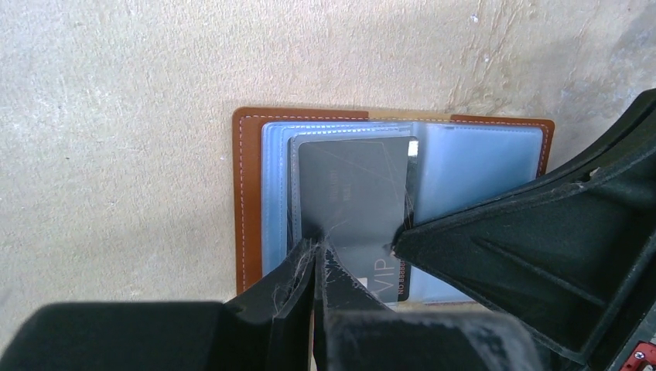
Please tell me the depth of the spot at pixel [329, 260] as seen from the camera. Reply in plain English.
The spot at pixel [329, 260] appears at a camera distance of 109 mm.

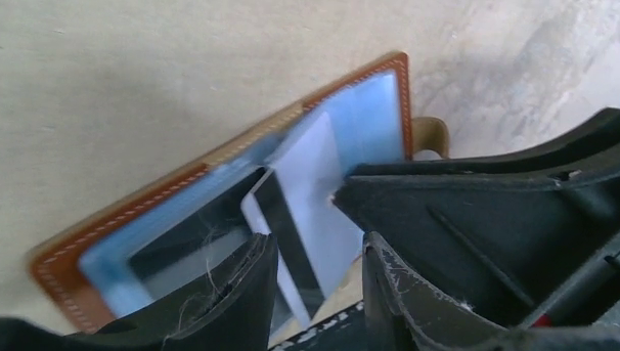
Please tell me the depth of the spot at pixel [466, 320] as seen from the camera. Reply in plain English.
The spot at pixel [466, 320] appears at a camera distance of 74 mm.

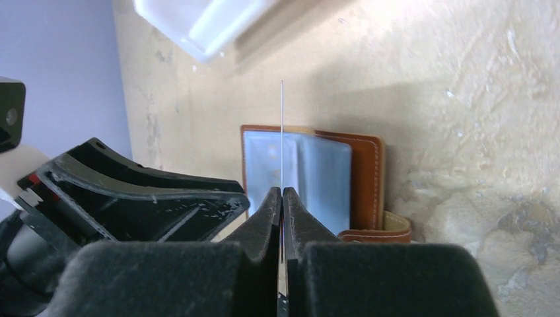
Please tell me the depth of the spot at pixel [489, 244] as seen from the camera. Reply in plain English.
The spot at pixel [489, 244] appears at a camera distance of 131 mm.

